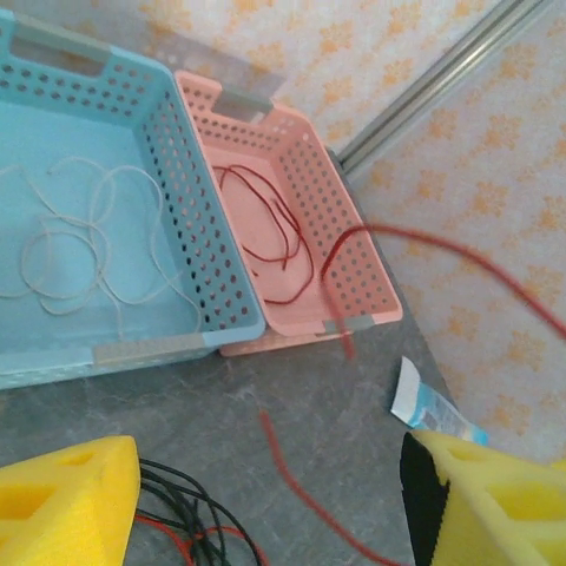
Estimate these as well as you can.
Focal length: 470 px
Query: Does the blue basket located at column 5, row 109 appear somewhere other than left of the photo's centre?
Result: No
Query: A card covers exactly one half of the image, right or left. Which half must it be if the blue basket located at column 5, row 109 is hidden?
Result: Left
